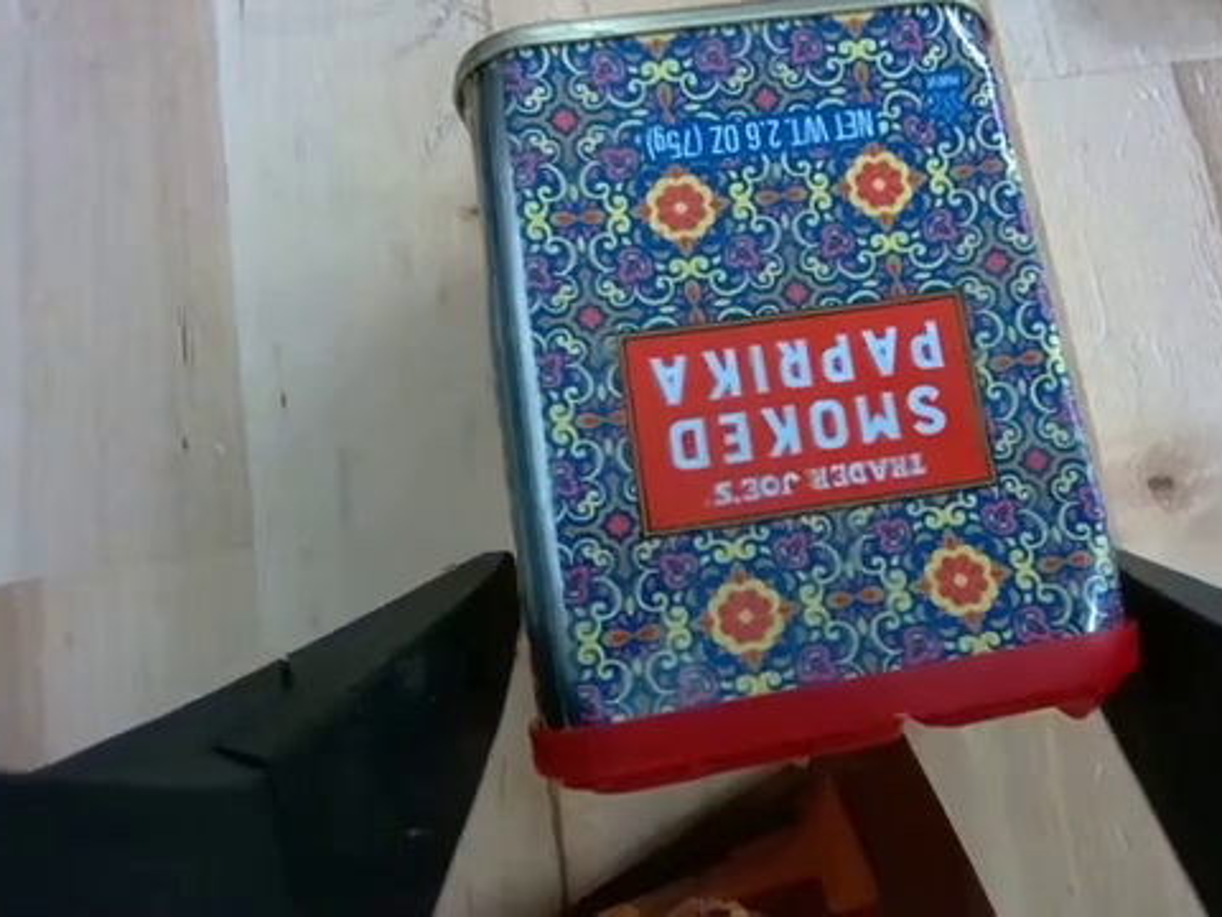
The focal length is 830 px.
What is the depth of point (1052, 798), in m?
0.128
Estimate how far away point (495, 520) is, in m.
0.130
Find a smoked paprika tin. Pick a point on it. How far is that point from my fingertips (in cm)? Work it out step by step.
Where the fingertips would meet: pixel (816, 594), depth ≈ 10.9 cm
Smoked paprika tin: pixel (818, 559), depth ≈ 7.6 cm
Forward = object depth - fingertip depth = 7.6 - 10.9 = -3.3 cm
Right of the fingertips ≈ -0.3 cm
Down from the fingertips ≈ -0.9 cm
Straight-line distance = sqrt(forward^2 + right^2 + down^2) = sqrt((-3.3)^2 + (-0.3)^2 + (-0.9)^2) = 3.4 cm
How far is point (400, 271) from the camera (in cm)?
13.6
